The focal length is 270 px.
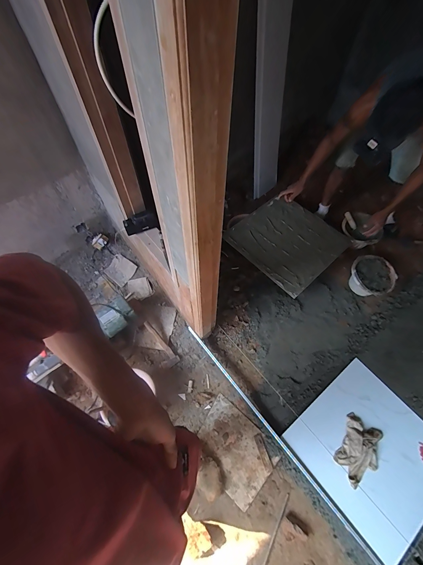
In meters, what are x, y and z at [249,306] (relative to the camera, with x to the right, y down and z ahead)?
(0.226, 0.144, 1.585)

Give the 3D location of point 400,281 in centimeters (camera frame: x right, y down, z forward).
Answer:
(116.3, -0.6, 164.2)

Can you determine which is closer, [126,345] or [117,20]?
[117,20]

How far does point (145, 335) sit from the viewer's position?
1.45 metres

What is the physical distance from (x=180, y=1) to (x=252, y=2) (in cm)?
119.9

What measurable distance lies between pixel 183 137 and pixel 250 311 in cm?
122.9

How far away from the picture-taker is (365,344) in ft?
4.72

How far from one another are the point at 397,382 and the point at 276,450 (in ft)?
2.30

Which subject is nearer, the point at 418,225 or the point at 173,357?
the point at 173,357

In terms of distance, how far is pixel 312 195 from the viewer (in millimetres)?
1772

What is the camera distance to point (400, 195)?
1302 mm

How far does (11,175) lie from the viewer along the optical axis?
3.680ft

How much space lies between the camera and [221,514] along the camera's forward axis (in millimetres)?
1135

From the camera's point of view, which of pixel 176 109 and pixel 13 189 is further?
pixel 13 189

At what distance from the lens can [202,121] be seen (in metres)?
0.43

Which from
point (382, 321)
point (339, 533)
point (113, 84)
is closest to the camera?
point (113, 84)

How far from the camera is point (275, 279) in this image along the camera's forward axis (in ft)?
4.84

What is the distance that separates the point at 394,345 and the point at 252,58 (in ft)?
5.31

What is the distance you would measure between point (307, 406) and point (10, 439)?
1.36 meters

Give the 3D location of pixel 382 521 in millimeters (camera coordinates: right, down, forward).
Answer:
(691, 963, 1077)

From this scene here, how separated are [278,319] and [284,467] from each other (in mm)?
715

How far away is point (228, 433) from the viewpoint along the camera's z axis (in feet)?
4.18

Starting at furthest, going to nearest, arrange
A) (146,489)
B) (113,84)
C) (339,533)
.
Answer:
(339,533) > (113,84) > (146,489)
